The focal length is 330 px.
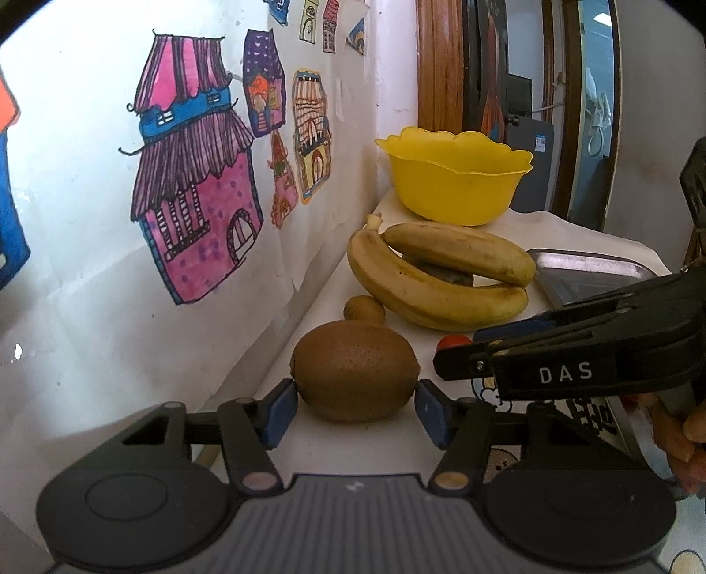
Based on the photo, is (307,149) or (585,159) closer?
(307,149)

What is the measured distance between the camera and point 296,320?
23.2 cm

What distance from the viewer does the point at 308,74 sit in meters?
0.200

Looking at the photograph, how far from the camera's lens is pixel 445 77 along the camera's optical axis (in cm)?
41.8

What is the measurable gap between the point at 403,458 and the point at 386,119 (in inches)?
20.26

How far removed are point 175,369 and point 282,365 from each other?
95mm

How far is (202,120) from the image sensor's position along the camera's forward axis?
10.8 cm

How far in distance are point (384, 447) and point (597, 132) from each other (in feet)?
8.342

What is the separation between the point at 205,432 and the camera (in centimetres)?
9.0

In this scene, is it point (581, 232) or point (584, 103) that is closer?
point (581, 232)

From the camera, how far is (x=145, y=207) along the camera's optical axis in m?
0.091

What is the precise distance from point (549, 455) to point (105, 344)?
12.5cm

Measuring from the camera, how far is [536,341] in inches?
4.40

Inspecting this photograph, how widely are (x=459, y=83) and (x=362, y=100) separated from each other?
0.194 m

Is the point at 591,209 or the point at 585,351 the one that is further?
the point at 591,209

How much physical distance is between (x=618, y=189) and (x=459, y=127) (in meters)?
1.299

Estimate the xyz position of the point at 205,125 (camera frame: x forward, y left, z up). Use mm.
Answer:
(110, 63, 75)

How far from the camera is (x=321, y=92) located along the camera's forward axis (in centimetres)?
23.1

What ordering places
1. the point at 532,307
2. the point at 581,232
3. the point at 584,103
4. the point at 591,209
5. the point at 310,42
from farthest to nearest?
the point at 591,209
the point at 584,103
the point at 581,232
the point at 532,307
the point at 310,42

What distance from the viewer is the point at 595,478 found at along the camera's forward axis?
4.7cm

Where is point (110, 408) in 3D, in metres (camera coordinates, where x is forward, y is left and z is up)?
(0.077, 0.077, -0.032)

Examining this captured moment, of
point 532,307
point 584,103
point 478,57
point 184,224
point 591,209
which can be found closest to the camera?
point 184,224

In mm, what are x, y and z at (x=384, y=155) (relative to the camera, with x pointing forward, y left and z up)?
(504, -47, 252)
